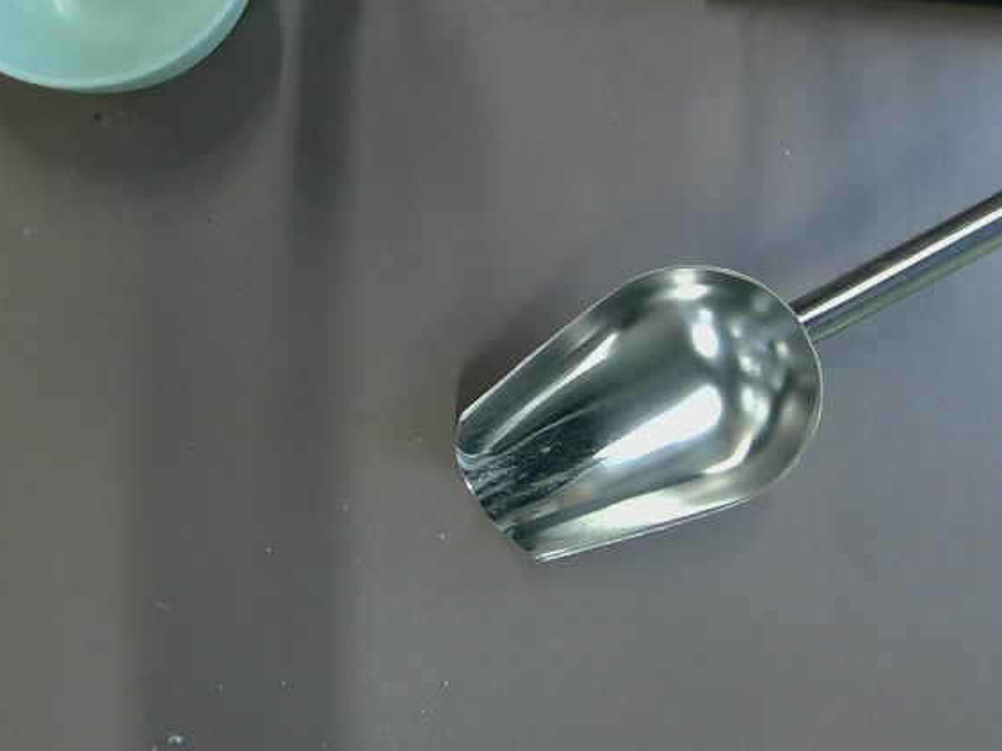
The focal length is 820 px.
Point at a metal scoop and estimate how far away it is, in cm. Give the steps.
Pixel: (670, 404)
Edges: (720, 270), (783, 472)
Size in the image = √((783 − 720)² + (472 − 270)²) = 212 px
Real size ≈ 8.2 cm
Depth = focal length × real size / size in the image = 820 × 8.2 / 212 = 31.7 cm
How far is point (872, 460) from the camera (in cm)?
35.9
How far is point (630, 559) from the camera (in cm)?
35.7
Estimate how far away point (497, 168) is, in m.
0.36
